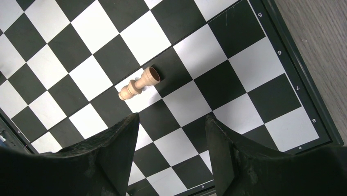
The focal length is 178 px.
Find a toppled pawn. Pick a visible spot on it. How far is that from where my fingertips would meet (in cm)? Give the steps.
Where the fingertips would meet: pixel (170, 118), depth ≈ 14.9 cm
Toppled pawn: pixel (138, 83), depth ≈ 16.3 cm
Forward = object depth - fingertip depth = 16.3 - 14.9 = 1.4 cm
Right of the fingertips ≈ -3.0 cm
Down from the fingertips ≈ -3.0 cm
Distance = √(forward² + right² + down²) = √(1.4² + (-3.0)² + (-3.0)²) = 4.5 cm
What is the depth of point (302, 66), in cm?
14.7
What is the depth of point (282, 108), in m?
0.161
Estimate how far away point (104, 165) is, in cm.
7.9
